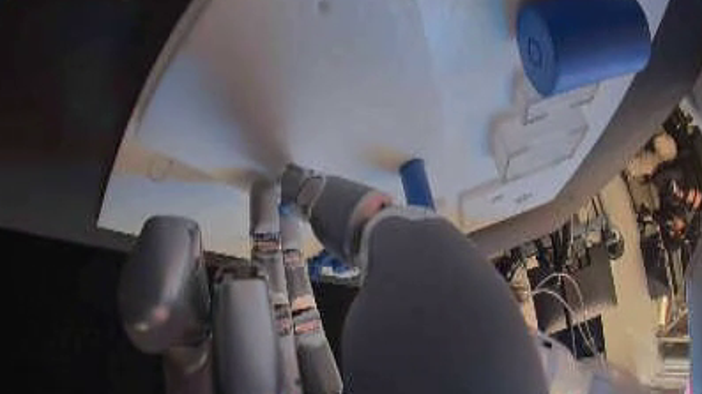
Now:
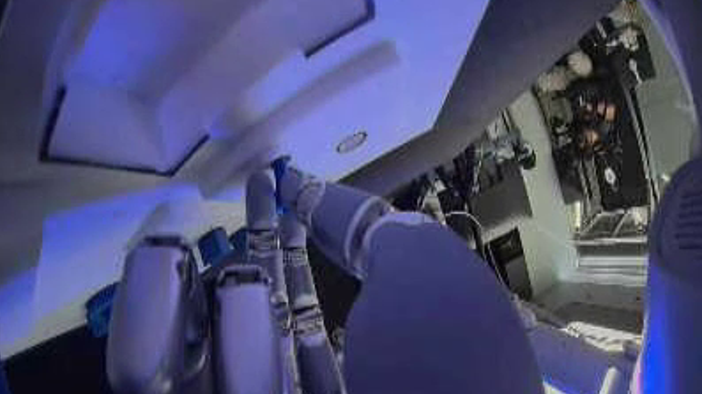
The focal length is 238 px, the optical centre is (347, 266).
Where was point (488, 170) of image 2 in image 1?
[578, 252]
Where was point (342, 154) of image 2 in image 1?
[510, 205]
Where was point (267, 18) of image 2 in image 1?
[550, 150]
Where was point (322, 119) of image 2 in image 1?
[521, 182]
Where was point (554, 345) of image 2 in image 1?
out of view
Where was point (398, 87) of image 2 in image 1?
[550, 173]
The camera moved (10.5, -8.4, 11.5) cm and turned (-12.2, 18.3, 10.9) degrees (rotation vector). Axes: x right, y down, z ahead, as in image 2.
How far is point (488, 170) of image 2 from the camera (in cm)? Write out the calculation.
Same point in image 1: (578, 252)
Lens distortion: too large to triangulate
Estimated depth ≈ 126.7 cm
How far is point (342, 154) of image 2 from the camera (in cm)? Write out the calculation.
Same point in image 1: (510, 205)
Lens distortion: too large to triangulate
Estimated depth ≈ 17.4 cm
